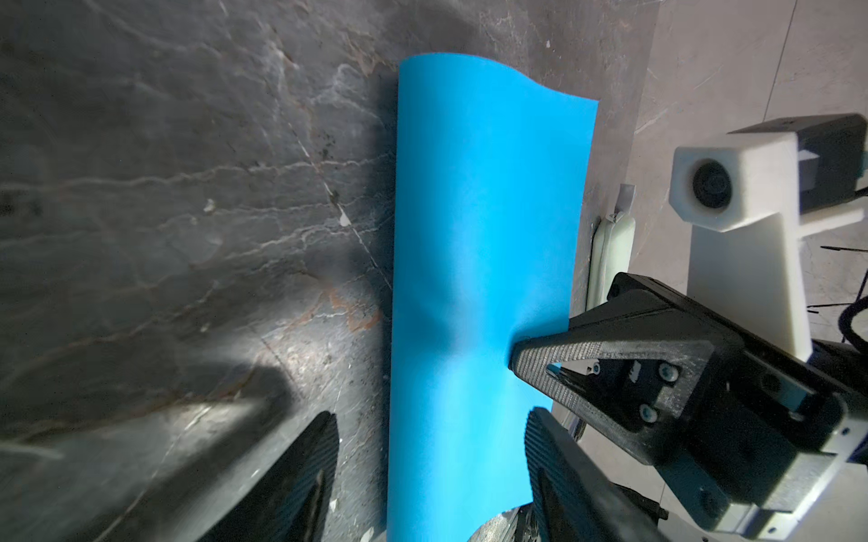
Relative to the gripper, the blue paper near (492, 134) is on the right.
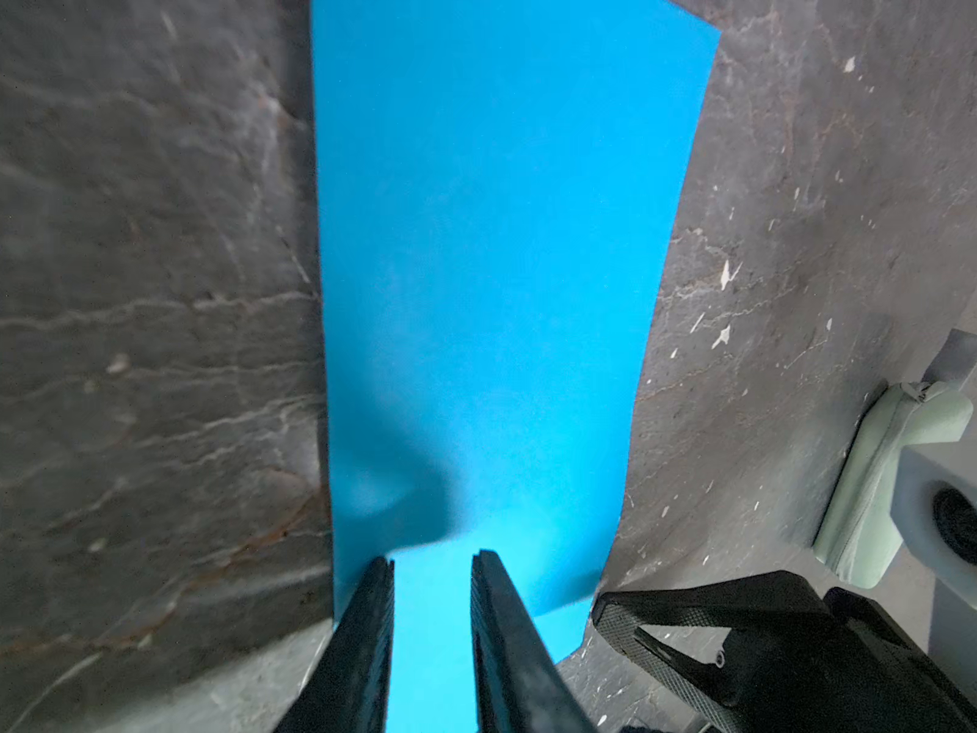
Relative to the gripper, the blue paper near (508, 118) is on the right.
